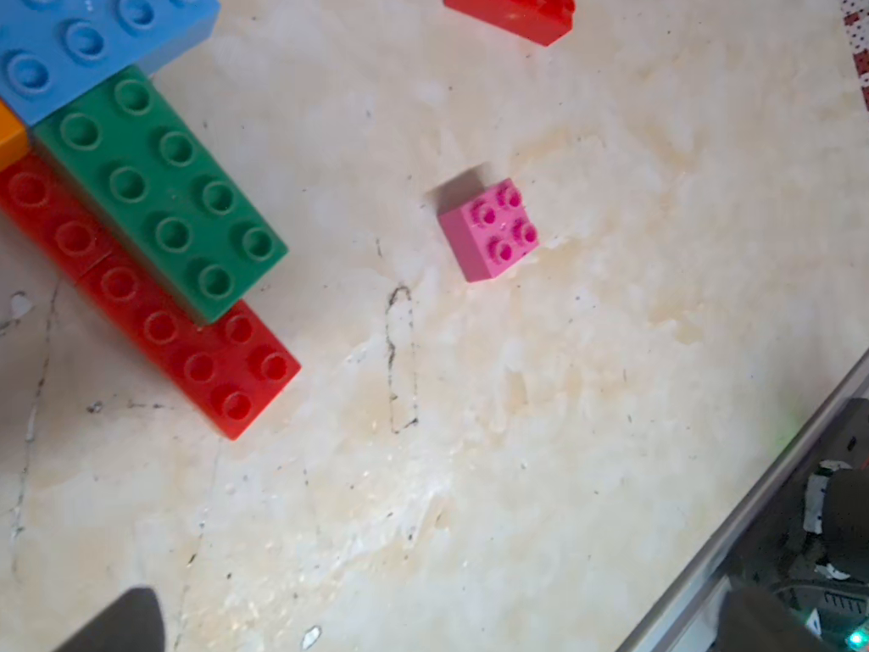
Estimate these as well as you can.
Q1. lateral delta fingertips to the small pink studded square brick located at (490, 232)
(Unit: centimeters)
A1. 2.2 cm to the right

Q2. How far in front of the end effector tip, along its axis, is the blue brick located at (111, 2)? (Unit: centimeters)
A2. approximately 11.1 cm

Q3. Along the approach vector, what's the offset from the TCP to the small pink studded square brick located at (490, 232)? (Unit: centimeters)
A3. approximately 16.5 cm

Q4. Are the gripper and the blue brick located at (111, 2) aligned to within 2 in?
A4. no

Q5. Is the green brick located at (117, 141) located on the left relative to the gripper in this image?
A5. yes

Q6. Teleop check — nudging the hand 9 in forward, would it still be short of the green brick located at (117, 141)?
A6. no

